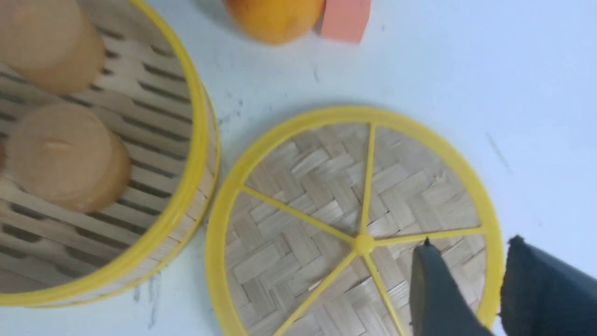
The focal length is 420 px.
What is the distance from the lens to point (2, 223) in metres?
0.274

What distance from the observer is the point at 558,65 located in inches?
13.61

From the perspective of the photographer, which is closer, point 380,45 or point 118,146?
point 118,146

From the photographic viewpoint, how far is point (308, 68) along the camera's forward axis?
13.32 inches

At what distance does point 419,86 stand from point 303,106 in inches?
3.71

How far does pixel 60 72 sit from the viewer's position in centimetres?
26.5

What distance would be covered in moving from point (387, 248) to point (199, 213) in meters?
0.132

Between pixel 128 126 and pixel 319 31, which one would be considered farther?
pixel 319 31

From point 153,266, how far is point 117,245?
2.8 cm

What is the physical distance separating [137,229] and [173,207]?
4.5 cm

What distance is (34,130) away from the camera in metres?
0.244

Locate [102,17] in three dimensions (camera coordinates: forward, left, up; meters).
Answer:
(0.284, 0.132, 0.103)

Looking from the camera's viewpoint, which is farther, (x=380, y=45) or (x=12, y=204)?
(x=380, y=45)

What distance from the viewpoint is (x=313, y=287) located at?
285mm

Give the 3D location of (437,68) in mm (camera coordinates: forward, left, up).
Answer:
(342, -111, 83)

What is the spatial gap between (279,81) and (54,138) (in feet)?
0.537

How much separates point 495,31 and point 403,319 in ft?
0.790

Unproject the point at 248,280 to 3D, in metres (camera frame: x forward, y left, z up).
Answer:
(0.290, 0.035, -0.075)

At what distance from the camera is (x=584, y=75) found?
0.345 metres

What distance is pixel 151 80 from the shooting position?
293mm

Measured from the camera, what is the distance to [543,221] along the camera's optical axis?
327 millimetres
